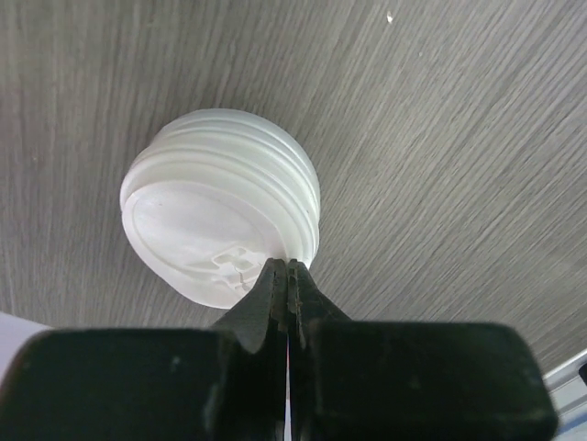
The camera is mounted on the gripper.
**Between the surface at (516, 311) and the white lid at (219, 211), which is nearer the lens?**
the white lid at (219, 211)

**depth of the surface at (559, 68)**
0.140 metres

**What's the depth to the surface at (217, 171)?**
0.134 metres

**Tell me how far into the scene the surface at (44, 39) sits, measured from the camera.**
0.148 metres

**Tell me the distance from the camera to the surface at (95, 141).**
0.173 metres

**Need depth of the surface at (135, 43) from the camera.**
0.147 metres

